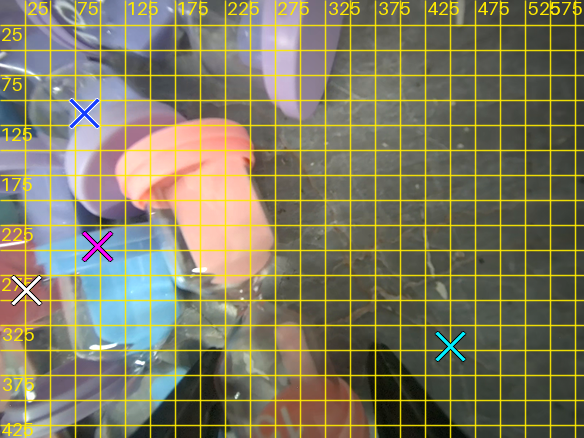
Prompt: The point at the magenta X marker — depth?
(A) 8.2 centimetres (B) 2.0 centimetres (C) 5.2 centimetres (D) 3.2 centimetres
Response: A

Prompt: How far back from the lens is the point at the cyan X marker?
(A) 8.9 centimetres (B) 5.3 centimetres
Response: A

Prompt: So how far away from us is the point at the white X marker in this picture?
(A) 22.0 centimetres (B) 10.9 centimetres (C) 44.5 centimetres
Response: B

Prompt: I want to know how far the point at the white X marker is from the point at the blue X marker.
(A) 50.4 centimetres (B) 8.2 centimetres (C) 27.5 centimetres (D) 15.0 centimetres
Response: B

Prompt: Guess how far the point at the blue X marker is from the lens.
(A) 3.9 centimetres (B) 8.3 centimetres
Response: B

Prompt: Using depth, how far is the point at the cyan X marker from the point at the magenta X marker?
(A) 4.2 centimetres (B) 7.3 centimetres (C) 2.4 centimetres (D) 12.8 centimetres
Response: D

